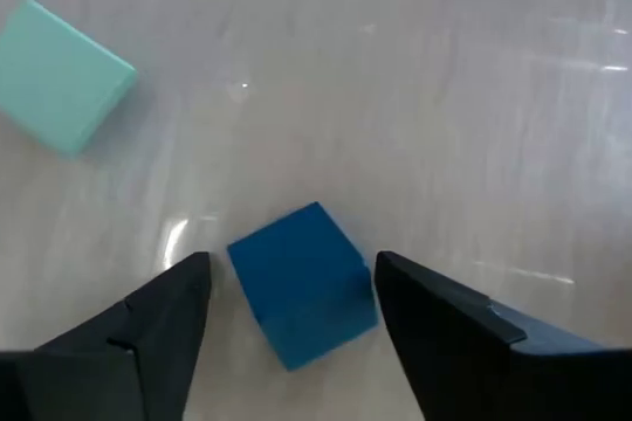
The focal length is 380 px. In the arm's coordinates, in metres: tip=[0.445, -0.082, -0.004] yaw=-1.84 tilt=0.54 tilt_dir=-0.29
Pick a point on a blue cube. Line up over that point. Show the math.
Blue cube: at (303, 287)
Going straight down, the gripper lands at: (302, 272)
Error right in the picture: about 0.000 m
Error up in the picture: about -0.003 m
Picture right, in the arm's axes = (cos(yaw), sin(yaw)) = (cos(-1.84), sin(-1.84)) = (-0.266, -0.964)
Picture up, in the arm's axes = (-sin(yaw), cos(yaw)) = (0.964, -0.266)
Move = error right * picture right + error up * picture up = 0.000 * (-0.266, -0.964) + (-0.003) * (0.964, -0.266) = (-0.003, 0.001) m
Target = tip + move = (0.445, -0.082) + (-0.003, 0.001) = (0.442, -0.081) m
Distance to move = sqrt((-0.003)^2 + 0.001^2) = 0.003 m
Lined up to begin with (within 0.02 m)? 0.003 < 0.02, so yes
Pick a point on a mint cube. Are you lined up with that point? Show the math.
Mint cube: at (49, 75)
Going straight down, the gripper lands at: (302, 272)
Error right in the picture: about -0.067 m
Error up in the picture: about 0.050 m
Picture right, in the arm's axes = (cos(yaw), sin(yaw)) = (cos(-1.84), sin(-1.84)) = (-0.266, -0.964)
Picture up, in the arm's axes = (-sin(yaw), cos(yaw)) = (0.964, -0.266)
Move = error right * picture right + error up * picture up = -0.067 * (-0.266, -0.964) + 0.050 * (0.964, -0.266) = (0.066, 0.051) m
Target = tip + move = (0.445, -0.082) + (0.066, 0.051) = (0.511, -0.031) m
Distance to move = sqrt(0.066^2 + 0.051^2) = 0.083 m
Lined up (within 0.02 m)? 0.083 >= 0.02, so no
